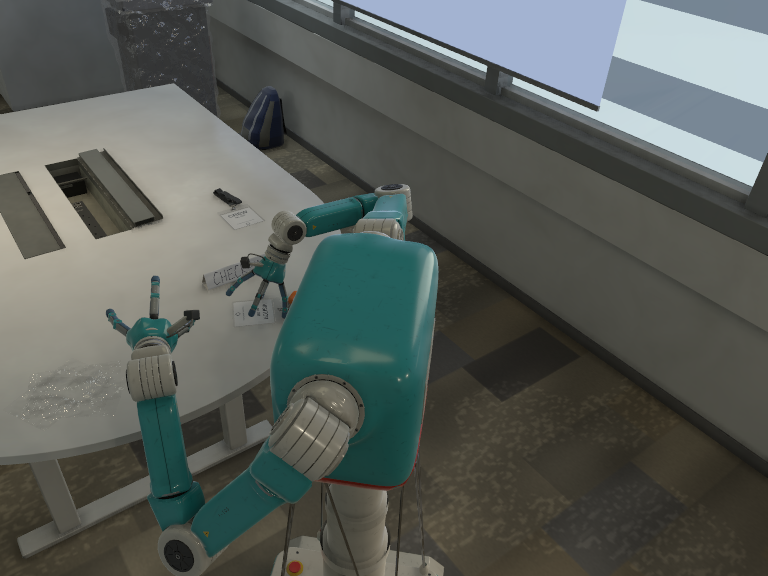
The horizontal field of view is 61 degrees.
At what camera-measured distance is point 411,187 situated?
3.705 metres

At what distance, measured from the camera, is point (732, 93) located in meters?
5.787

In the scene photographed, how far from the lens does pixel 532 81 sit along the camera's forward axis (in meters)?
2.730

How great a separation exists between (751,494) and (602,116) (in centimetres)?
533.5

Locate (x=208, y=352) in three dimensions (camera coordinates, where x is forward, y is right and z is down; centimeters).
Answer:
(154.9, -41.8, 15.4)

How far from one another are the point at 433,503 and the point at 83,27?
4.391 metres

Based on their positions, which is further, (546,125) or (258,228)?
(546,125)

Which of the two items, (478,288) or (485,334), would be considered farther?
(478,288)

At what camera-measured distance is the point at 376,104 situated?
3.679 m

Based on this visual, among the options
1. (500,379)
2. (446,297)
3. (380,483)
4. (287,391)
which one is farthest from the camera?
(446,297)

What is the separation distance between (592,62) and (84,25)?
3.955m

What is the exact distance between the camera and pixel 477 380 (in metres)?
2.796

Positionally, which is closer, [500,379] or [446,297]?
[500,379]

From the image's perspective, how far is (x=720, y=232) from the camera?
7.464ft

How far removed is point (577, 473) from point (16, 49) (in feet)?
15.262

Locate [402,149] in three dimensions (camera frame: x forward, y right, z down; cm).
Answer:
(365.6, 10.4, -77.8)

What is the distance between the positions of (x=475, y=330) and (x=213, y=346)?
67.60 inches

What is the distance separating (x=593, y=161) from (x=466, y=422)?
3.810 ft

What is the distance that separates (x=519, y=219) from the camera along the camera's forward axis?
3.085 m

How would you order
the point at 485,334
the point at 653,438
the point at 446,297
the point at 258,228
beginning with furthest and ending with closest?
the point at 446,297, the point at 485,334, the point at 653,438, the point at 258,228

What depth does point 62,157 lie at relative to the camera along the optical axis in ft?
7.602

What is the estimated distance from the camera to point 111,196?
6.878ft

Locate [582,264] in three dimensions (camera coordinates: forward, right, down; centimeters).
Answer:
(286.0, 87.2, -10.3)
